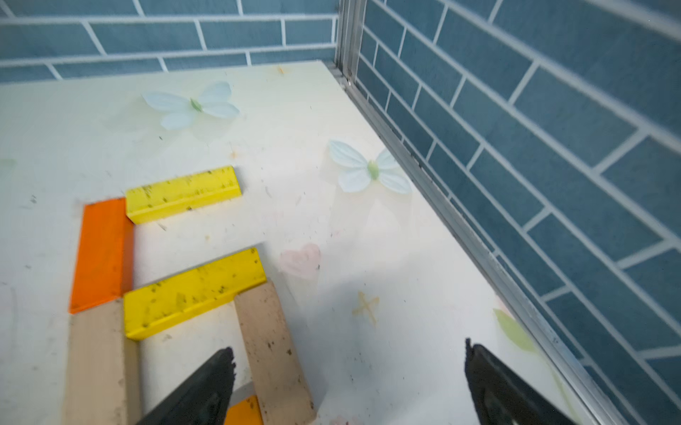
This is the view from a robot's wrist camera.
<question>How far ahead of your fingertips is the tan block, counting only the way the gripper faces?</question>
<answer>4.5 cm</answer>
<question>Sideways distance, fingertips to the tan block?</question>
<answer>4.9 cm to the left</answer>
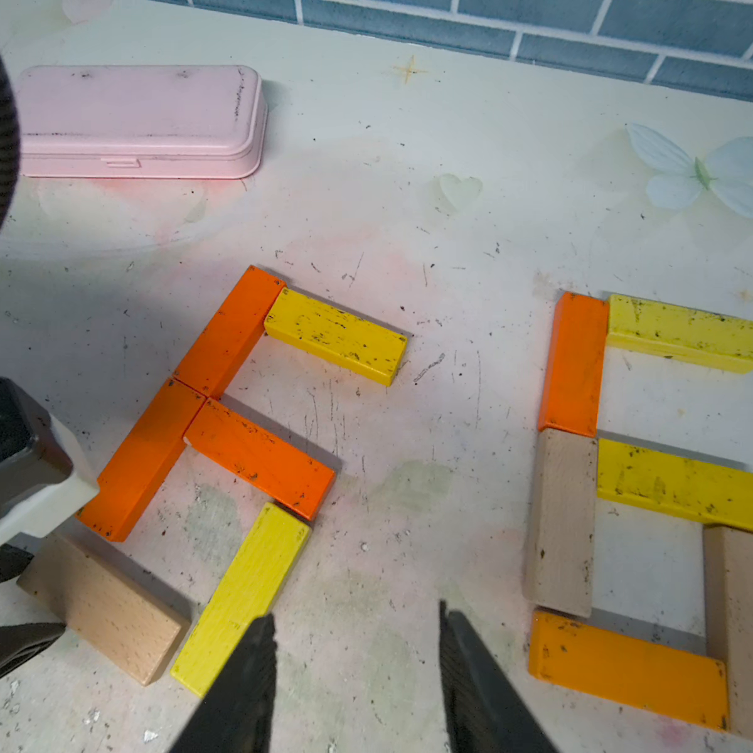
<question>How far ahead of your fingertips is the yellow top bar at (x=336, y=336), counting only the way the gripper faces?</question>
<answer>19.7 cm</answer>
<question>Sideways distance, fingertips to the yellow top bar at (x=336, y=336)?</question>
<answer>0.9 cm to the left</answer>
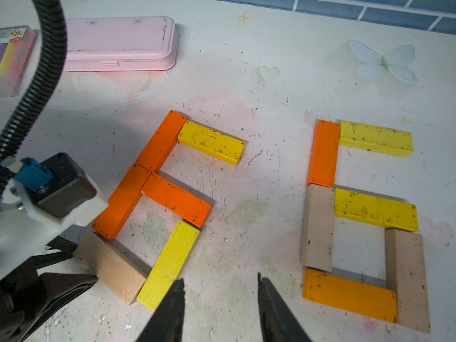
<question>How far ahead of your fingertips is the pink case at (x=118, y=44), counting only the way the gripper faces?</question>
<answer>30.6 cm</answer>
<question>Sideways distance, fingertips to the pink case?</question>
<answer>16.4 cm to the left</answer>
